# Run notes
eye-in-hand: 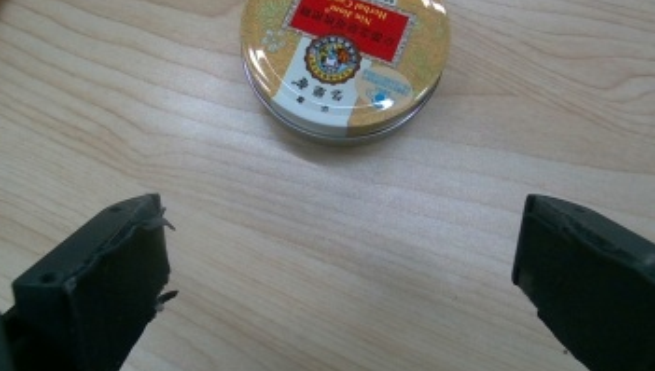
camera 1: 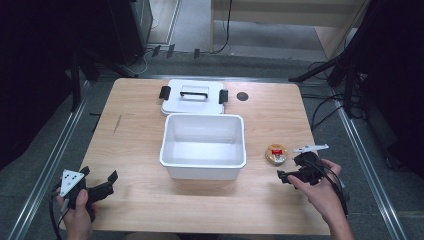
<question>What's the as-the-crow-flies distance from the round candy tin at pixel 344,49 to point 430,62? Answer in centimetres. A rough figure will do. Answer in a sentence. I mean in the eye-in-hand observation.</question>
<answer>The actual distance between the round candy tin at pixel 344,49 and point 430,62 is close to 3 cm.</answer>
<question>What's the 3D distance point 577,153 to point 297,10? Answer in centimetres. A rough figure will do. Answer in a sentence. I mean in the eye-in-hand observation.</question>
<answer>A string stretched from point 577,153 to point 297,10 would measure 11 cm.</answer>
